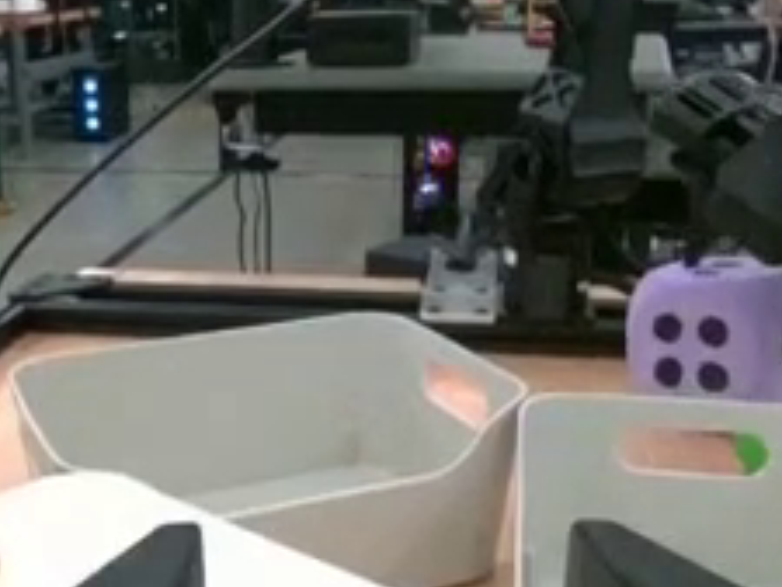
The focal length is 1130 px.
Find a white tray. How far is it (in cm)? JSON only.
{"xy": [321, 425], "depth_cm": 57.8}
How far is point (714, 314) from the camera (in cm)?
52.8
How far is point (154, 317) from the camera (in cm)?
82.2
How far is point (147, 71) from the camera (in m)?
5.502
